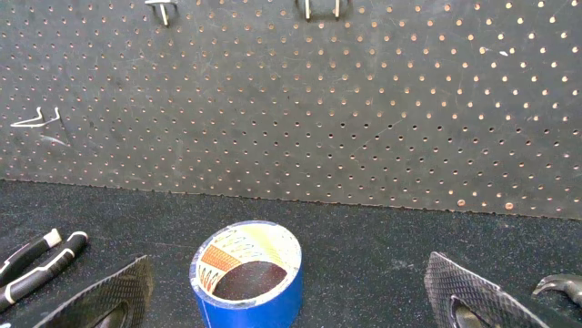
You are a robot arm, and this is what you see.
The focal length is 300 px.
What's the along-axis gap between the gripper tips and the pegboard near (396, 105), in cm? 23.8 cm
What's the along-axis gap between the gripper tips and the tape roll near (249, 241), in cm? 13.9 cm
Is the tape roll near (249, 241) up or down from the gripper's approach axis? down
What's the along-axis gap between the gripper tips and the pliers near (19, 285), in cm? 11.1 cm
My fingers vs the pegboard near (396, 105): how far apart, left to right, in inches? right: 4.3 in
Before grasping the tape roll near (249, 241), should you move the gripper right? nope
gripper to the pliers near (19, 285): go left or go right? left
